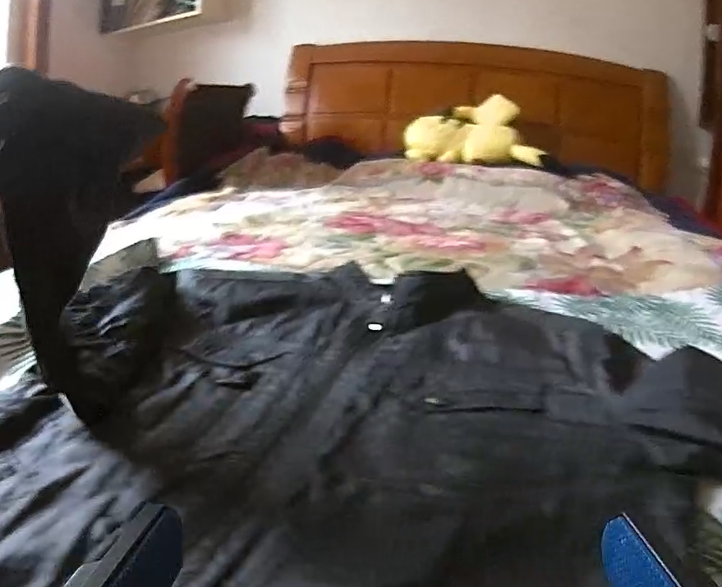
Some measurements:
The camera's distance to the point at <409, 560> comes out to 20.7 cm.
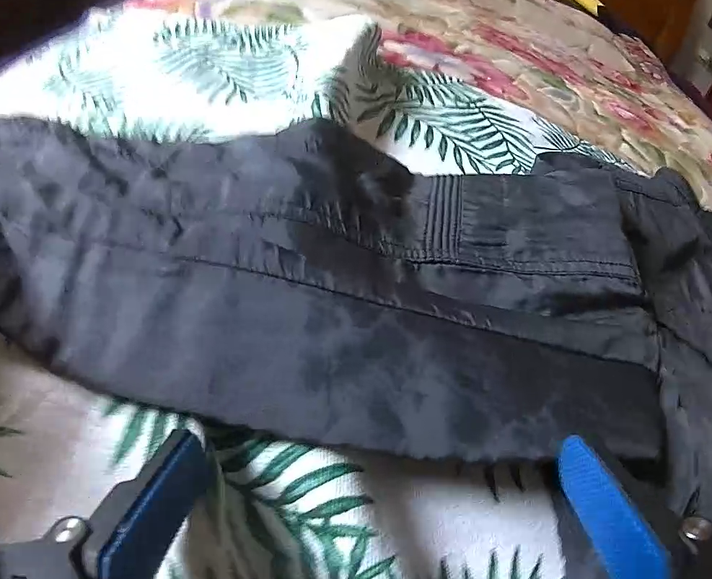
The camera's distance to the point at <101, 206> comes out to 14.4 cm.
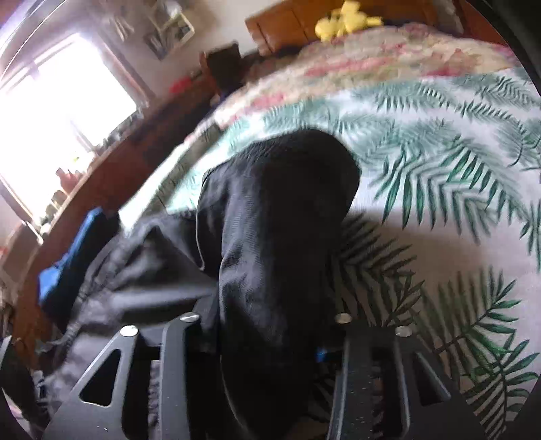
The camera's distance to the point at <363, 268> comes out to 12.9 cm.
